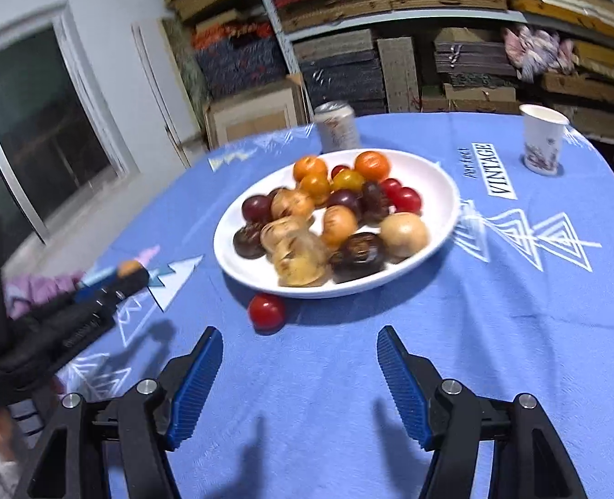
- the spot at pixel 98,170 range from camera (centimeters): 113.2
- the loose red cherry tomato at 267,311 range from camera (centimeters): 21.6
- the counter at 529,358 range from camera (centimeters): 13.6
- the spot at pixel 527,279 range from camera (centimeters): 17.9
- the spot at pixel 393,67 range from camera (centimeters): 109.2
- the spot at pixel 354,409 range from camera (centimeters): 15.8
